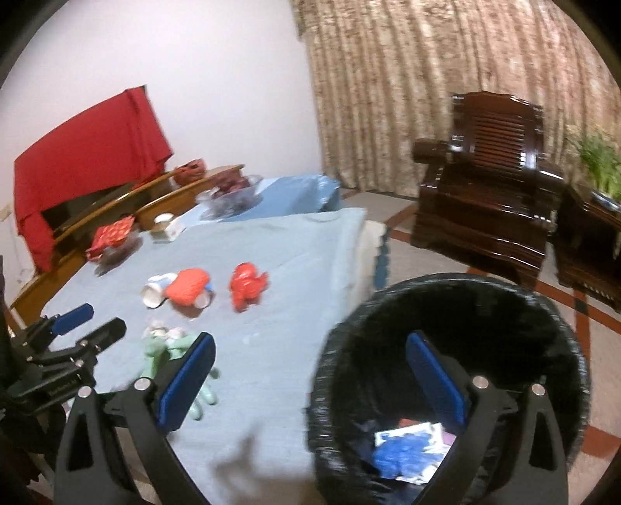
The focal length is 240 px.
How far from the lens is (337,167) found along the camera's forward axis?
252.4 cm

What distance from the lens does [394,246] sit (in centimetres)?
139.0

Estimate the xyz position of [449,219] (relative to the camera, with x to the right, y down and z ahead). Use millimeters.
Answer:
(732, -237, 1090)

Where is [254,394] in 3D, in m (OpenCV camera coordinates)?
(-0.064, 0.147, 0.236)

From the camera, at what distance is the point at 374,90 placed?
1730 mm

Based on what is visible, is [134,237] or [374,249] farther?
[134,237]

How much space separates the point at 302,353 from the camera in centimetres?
27.0

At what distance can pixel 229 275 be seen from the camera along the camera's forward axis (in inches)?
18.00

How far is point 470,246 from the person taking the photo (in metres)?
1.038

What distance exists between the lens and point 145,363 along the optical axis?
28.8 cm

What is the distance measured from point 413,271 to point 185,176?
5.046 ft

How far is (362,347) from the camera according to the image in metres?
0.266

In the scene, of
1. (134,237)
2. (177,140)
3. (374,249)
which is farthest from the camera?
(177,140)

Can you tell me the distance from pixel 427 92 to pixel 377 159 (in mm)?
862

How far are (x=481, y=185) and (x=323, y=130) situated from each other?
184.0 cm

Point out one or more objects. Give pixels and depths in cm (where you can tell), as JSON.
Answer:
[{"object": "dark wooden armchair", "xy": [489, 186], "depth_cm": 113.3}, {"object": "gloves", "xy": [163, 349], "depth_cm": 25.9}, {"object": "black-lined trash bin", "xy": [543, 310]}]

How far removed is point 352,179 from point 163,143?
1.894m

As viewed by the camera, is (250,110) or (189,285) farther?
(250,110)
